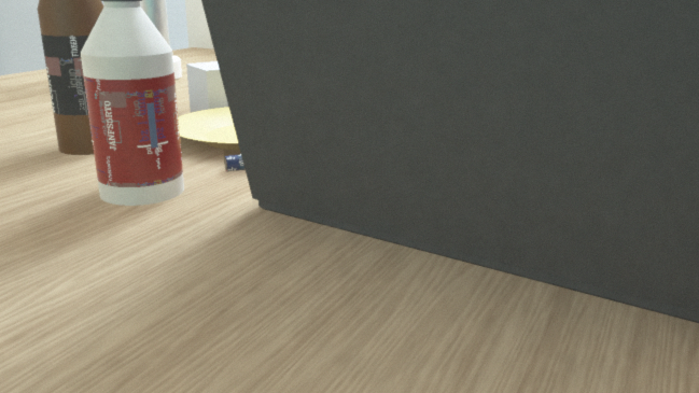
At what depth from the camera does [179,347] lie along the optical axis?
317 mm

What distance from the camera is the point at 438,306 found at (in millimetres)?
357

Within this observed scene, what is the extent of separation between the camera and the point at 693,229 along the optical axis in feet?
1.033

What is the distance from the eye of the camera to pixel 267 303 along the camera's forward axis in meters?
0.359

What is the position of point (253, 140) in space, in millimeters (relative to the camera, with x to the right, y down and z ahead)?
(-69, -40, 461)

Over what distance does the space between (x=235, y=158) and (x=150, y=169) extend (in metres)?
0.100

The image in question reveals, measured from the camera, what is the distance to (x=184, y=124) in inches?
27.71

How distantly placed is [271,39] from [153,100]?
0.134 meters

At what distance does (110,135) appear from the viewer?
0.485 metres

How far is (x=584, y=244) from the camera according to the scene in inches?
13.94

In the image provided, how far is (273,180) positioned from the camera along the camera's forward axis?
18.59 inches

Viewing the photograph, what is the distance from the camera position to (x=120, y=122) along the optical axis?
1.577 feet

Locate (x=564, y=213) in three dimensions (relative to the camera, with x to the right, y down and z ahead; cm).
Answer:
(11.9, 0.9, 35.0)

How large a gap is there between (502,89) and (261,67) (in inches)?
6.50

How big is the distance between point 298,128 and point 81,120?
301 millimetres

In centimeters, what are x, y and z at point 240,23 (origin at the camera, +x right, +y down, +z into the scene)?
(-6.9, -11.1, 40.7)

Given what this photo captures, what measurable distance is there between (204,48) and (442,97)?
47.05 inches
